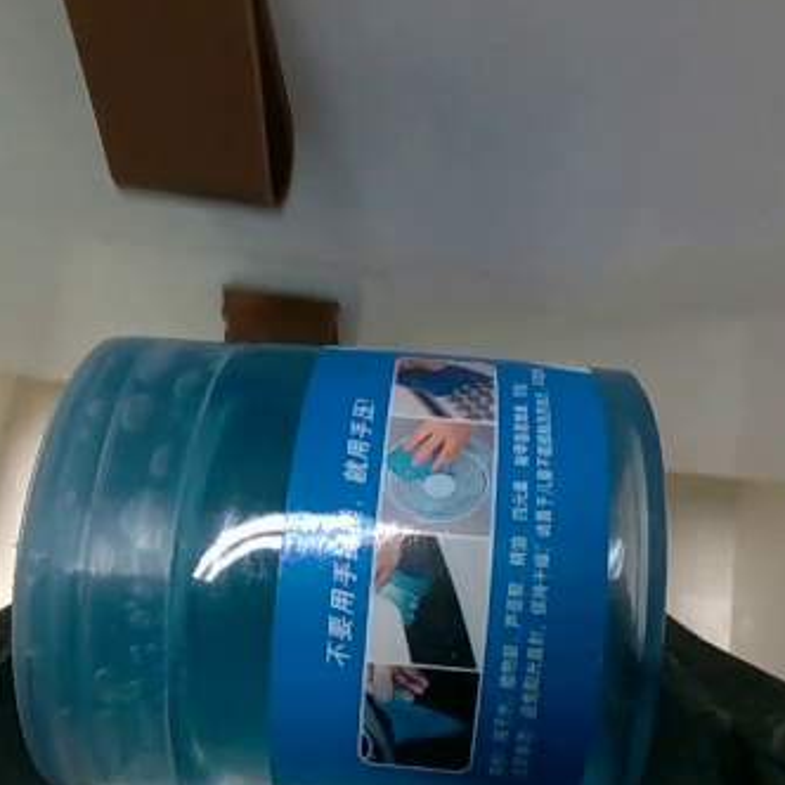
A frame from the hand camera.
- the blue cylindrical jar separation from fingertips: 62 mm
